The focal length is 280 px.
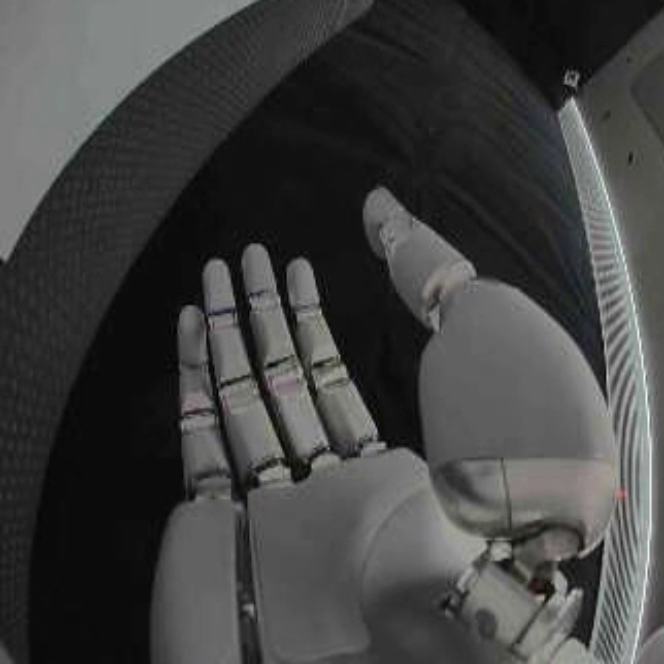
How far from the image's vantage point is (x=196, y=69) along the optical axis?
0.576 ft

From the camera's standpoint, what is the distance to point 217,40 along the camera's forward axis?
0.570 feet

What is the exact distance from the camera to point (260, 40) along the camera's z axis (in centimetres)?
23.4

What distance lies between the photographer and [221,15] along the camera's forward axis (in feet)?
0.514

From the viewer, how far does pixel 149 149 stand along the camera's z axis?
18.1 centimetres

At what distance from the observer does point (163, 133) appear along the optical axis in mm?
187
